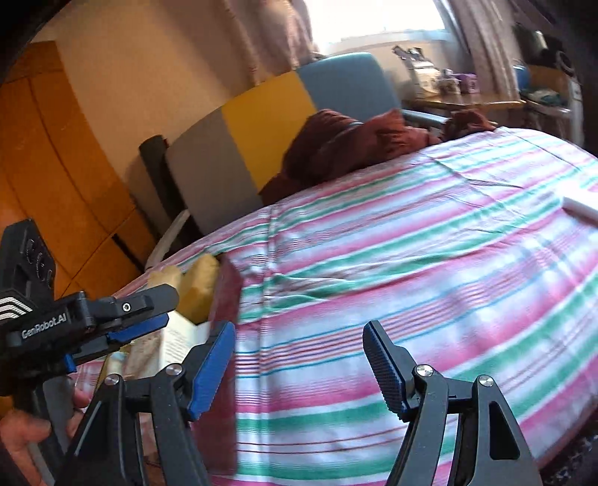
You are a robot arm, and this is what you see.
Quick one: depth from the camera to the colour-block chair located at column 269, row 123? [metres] Roughly 0.831m.
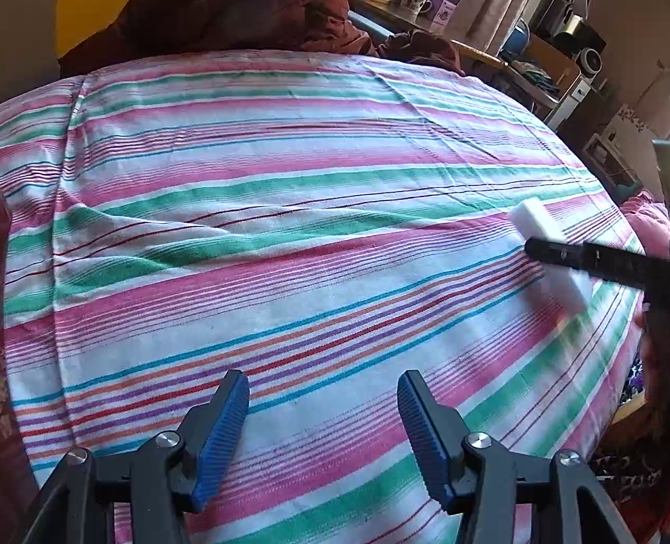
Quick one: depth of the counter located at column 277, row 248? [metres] Roughly 0.167m.
